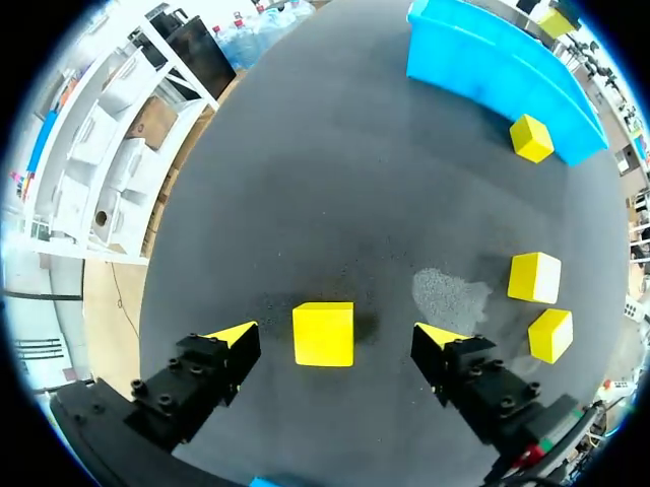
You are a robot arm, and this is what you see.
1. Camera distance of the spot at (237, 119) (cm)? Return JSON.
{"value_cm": 16}
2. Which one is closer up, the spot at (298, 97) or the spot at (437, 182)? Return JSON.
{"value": "spot at (437, 182)"}
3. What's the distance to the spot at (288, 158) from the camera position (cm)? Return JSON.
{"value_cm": 15}
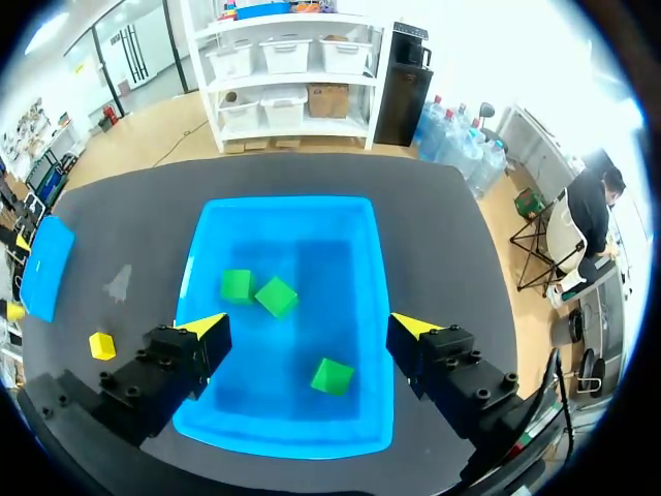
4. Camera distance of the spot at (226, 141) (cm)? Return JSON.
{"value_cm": 146}
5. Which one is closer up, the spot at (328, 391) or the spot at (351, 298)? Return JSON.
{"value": "spot at (328, 391)"}
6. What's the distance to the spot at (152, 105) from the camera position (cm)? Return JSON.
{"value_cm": 228}
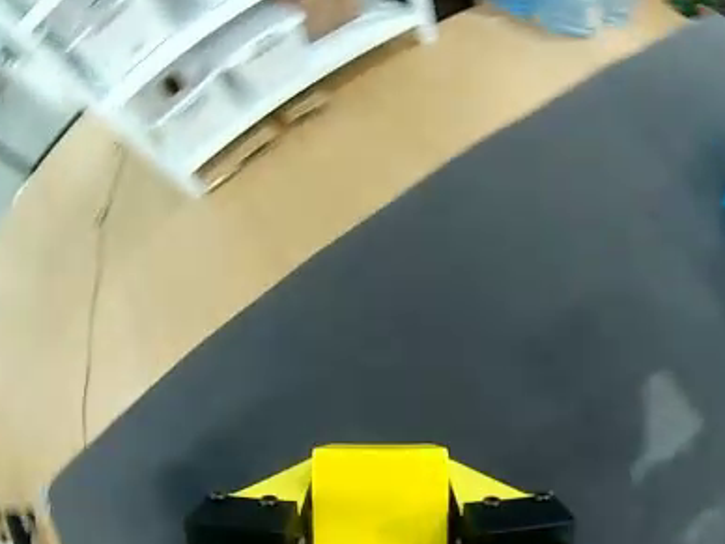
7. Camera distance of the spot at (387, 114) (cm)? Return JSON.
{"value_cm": 131}
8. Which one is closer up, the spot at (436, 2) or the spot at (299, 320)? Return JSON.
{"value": "spot at (299, 320)"}
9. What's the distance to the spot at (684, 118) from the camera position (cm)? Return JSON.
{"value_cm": 27}
